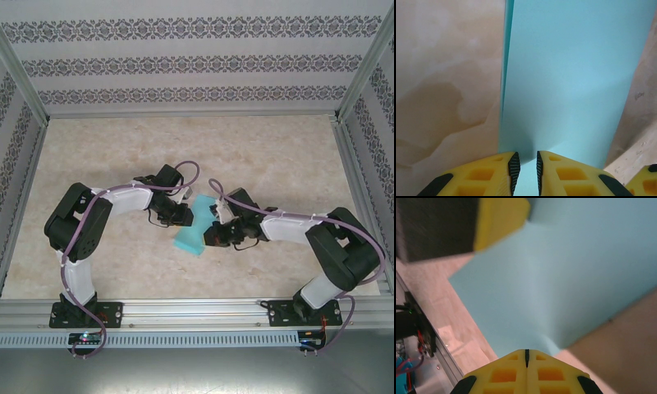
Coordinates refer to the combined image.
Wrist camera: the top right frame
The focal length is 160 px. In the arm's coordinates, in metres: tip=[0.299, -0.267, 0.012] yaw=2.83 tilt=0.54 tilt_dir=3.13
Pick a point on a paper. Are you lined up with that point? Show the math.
Paper: at (567, 81)
Going straight down, the gripper lands at: (523, 156)
Error right in the image ~ 0.028 m
Error up in the image ~ 0.043 m
Image right, in the arm's axes = (cos(yaw), sin(yaw)) = (cos(2.83), sin(2.83)) = (-0.952, 0.307)
Image up, in the arm's axes = (-sin(yaw), cos(yaw)) = (-0.307, -0.952)
Move = error right * image right + error up * image up = 0.028 * (-0.952, 0.307) + 0.043 * (-0.307, -0.952) = (-0.040, -0.032) m
Goal = tip + move = (0.299, -0.267) + (-0.040, -0.032) = (0.259, -0.299) m
Distance to move = sqrt((-0.040)**2 + (-0.032)**2) = 0.051 m
Lined up (within 0.02 m)? 0.051 >= 0.02, so no
